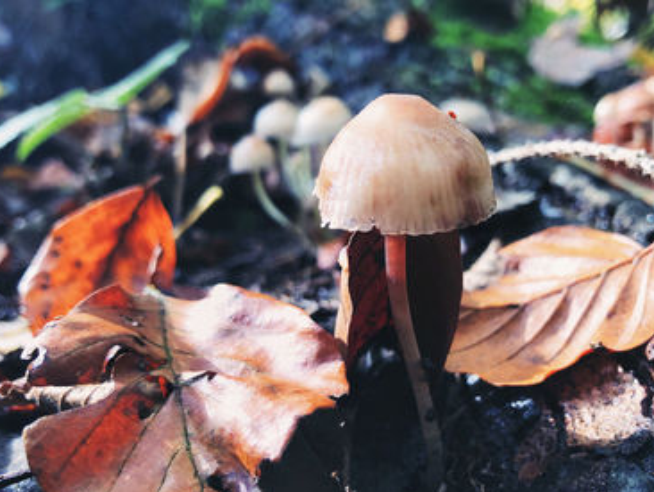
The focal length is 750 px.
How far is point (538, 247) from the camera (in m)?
0.169
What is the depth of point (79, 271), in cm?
17.7
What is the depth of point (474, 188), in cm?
12.3
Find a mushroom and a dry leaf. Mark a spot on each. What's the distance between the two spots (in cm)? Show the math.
Mushroom: pixel (411, 217), depth ≈ 11.9 cm
Dry leaf: pixel (176, 392), depth ≈ 13.4 cm
Difference across the image ≈ 5.2 cm
Depth difference = 13.4 - 11.9 = 1.5 cm
Distance = √(difference across the image² + depth difference²) = √(5.2² + 1.5²) = 5.4 cm
